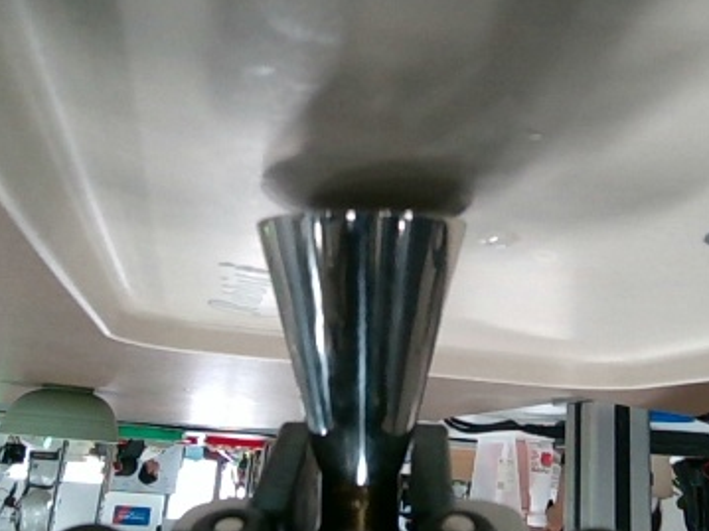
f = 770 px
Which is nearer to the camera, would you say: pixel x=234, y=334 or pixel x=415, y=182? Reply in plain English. Closer: pixel x=415, y=182
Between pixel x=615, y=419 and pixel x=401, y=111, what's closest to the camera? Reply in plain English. Looks like pixel x=401, y=111.
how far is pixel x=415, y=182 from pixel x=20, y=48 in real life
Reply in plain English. It comes to 2.7 inches.
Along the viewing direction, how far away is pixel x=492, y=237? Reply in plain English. Pixel x=492, y=237 sits about 6.9 inches away.
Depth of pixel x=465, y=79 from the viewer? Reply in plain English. That's 4.1 inches.
